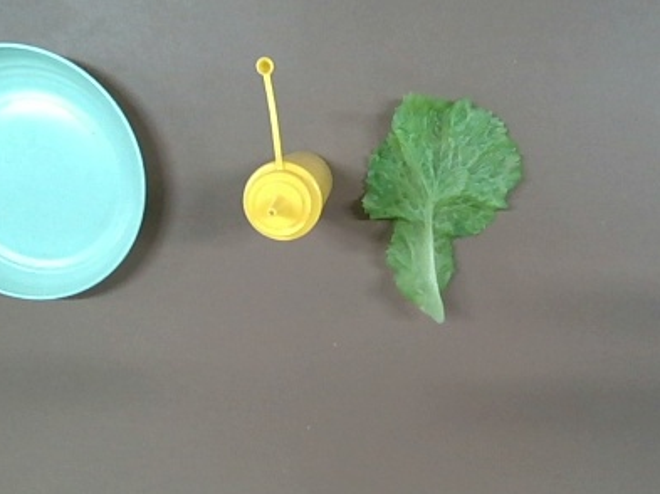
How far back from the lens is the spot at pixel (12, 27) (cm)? Looks like 53.7 cm.
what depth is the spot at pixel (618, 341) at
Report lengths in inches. I'd estimate 21.1 in.
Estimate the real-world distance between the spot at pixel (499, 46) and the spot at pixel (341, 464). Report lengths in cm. I get 37.8 cm.
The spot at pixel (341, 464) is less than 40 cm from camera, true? no
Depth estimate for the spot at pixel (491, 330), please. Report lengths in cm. 54.5 cm from the camera.
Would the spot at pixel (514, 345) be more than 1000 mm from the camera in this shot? no
